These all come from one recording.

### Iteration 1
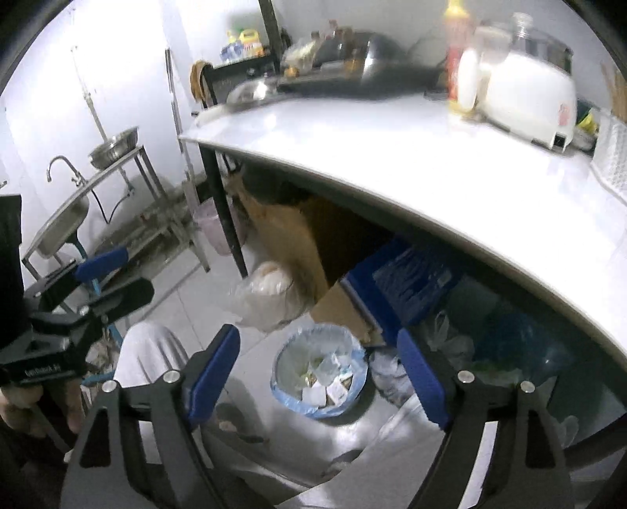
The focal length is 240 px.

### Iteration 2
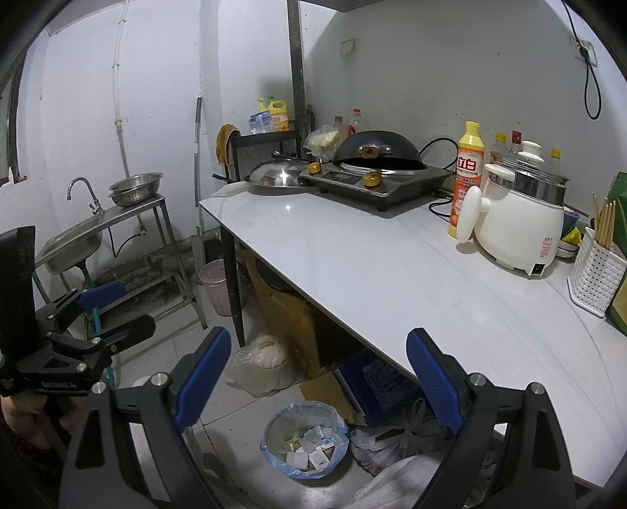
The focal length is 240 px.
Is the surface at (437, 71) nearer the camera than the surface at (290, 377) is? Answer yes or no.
yes
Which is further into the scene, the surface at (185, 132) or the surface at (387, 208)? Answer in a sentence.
I'd go with the surface at (185, 132).
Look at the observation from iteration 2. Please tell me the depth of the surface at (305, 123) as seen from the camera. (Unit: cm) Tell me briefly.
Estimated at 112.3 cm.
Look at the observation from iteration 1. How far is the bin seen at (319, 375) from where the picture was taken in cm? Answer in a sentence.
The bin seen at (319, 375) sits about 62.2 cm away.
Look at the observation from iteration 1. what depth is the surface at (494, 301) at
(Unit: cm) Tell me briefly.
54.5 cm or so.
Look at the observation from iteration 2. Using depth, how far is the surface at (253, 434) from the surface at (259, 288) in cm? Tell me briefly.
Roughly 59.0 cm.
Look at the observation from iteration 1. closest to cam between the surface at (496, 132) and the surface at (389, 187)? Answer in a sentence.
I'd say the surface at (389, 187).
